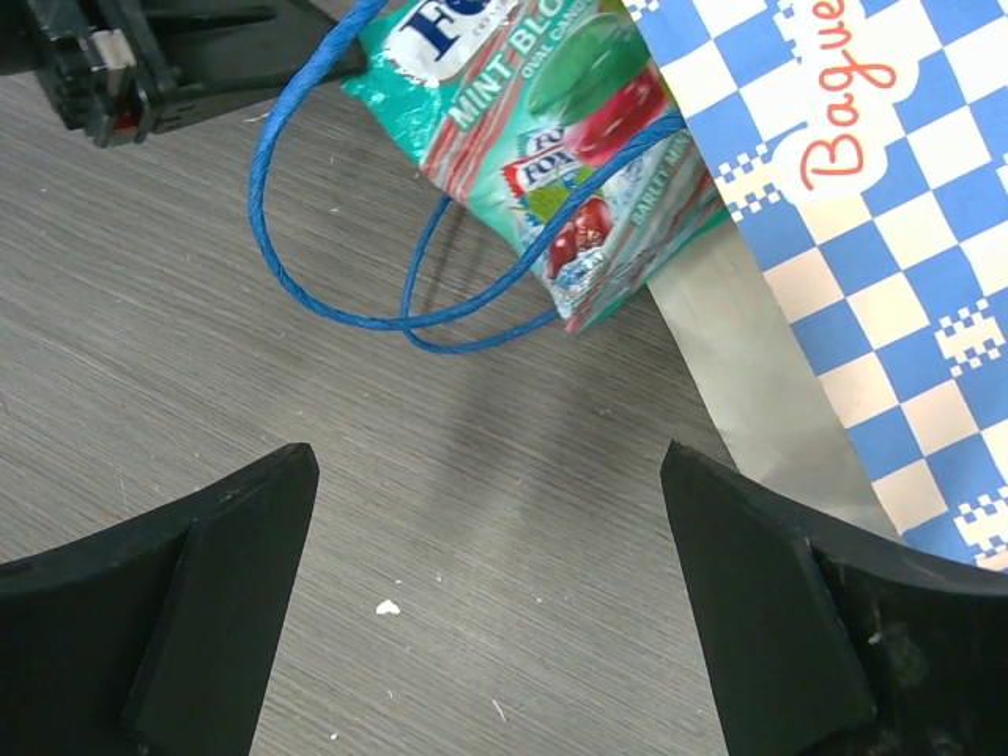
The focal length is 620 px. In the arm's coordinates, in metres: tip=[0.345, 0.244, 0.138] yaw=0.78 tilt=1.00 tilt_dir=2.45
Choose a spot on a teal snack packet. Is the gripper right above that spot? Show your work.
Teal snack packet: at (509, 98)
Spot straight below the gripper: (531, 459)
Error right in the picture ≈ -0.003 m
Error up in the picture ≈ 0.135 m
Picture right, in the arm's axes = (cos(yaw), sin(yaw)) = (cos(0.78), sin(0.78)) = (0.711, 0.703)
Picture up, in the arm's axes = (-sin(yaw), cos(yaw)) = (-0.703, 0.711)
Move = error right * picture right + error up * picture up = -0.003 * (0.711, 0.703) + 0.135 * (-0.703, 0.711) = (-0.097, 0.094) m
Target = tip + move = (0.345, 0.244) + (-0.097, 0.094) = (0.248, 0.338) m
Distance to move = sqrt((-0.097)^2 + 0.094^2) = 0.135 m
Lined up (within 0.02 m)? 0.135 >= 0.02, so no
